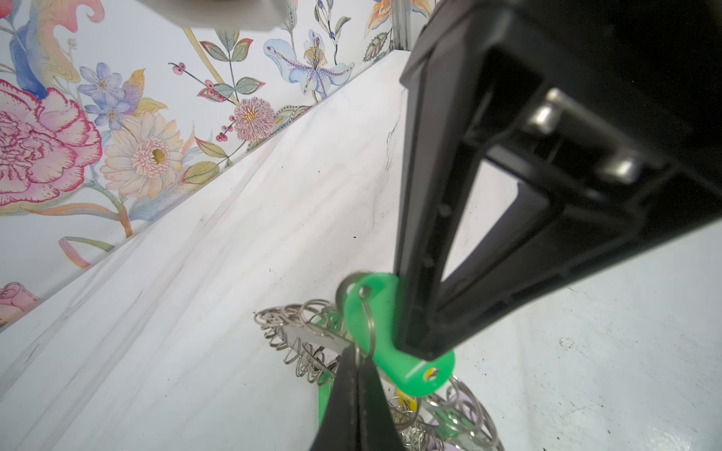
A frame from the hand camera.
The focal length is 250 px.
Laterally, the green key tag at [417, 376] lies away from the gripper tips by 21 mm right.
